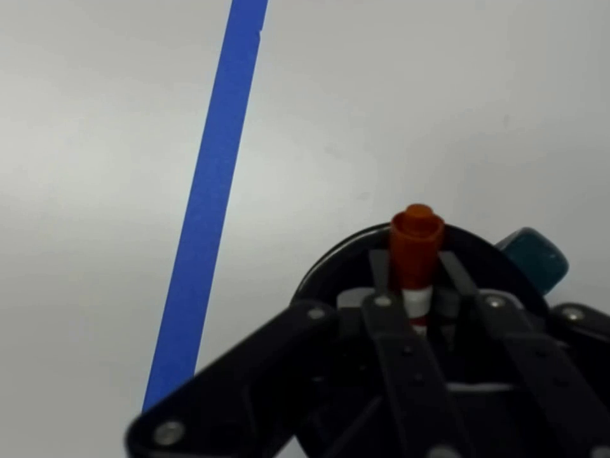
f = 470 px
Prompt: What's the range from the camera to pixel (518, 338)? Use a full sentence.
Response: Relative to the camera, pixel (518, 338) sits at a depth of 10.1 centimeters.

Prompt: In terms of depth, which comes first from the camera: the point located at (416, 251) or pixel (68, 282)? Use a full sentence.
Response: In this photo, of the point located at (416, 251) and pixel (68, 282), the one closer to the camera is the point located at (416, 251).

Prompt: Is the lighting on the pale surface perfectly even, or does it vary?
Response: It varies, with brighter and dimmer areas.

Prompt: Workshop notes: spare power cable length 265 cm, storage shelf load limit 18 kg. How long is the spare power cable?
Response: 265 cm

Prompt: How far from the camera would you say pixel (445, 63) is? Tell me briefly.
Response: Pixel (445, 63) sits 29.5 centimeters from the camera.

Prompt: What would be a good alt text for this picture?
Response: A black robot gripper holds an orange-red and white cylindrical object over a dark round container, beside a strip of blue tape on a pale surface.

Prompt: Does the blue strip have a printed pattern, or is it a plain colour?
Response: Plain solid blue.

